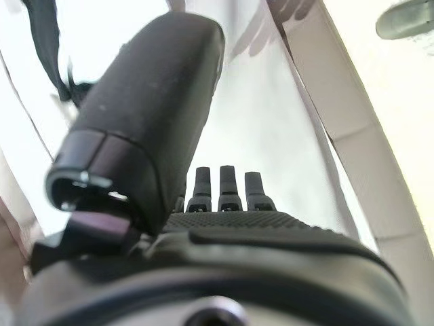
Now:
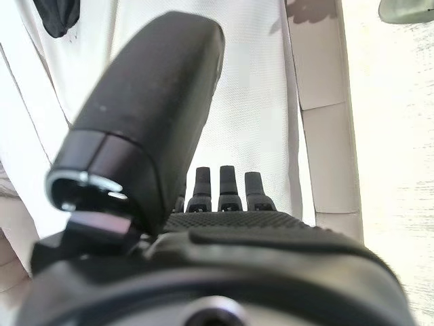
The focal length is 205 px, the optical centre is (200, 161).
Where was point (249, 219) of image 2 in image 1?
on the gripper
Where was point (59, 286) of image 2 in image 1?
on the gripper
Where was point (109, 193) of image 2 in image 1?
on the gripper
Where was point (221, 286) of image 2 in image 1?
on the gripper
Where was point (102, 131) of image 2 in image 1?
on the gripper
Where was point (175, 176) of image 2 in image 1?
on the gripper
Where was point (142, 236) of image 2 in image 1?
on the gripper
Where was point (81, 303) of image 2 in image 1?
on the gripper
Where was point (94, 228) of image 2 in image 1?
on the gripper
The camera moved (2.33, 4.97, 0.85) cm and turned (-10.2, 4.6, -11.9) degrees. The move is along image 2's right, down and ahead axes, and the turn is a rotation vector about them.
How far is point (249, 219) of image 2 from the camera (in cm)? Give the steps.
Match in image 1: it moves with the camera, so can't triangulate
Depth ≈ 7.9 cm
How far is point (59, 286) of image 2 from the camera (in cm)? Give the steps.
Match in image 1: it moves with the camera, so can't triangulate
Depth ≈ 5.0 cm
